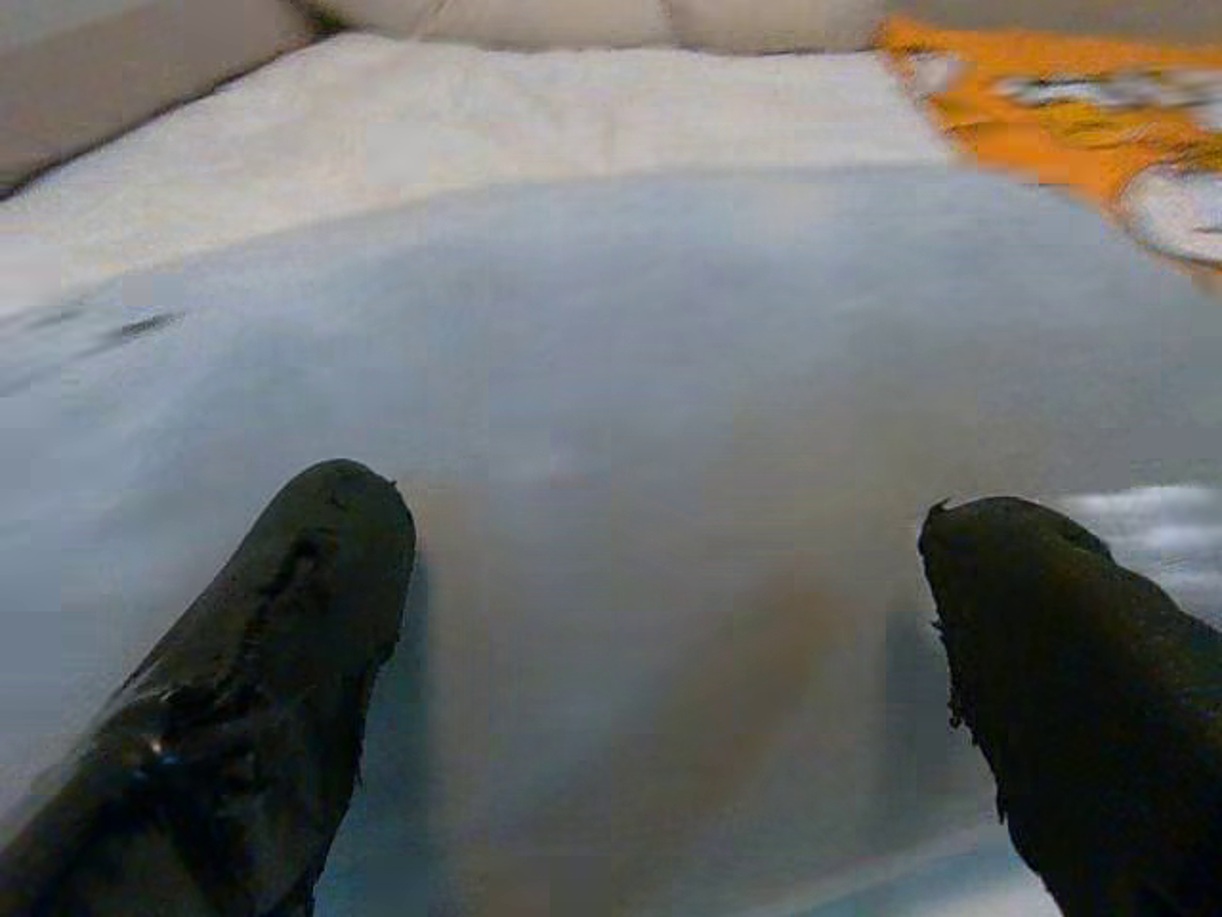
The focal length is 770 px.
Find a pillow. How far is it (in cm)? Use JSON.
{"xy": [503, 27], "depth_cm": 85.4}
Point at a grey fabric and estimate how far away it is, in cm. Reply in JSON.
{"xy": [673, 409], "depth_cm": 13.1}
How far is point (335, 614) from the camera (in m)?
0.07
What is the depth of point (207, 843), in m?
0.06
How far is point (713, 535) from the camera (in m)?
0.12
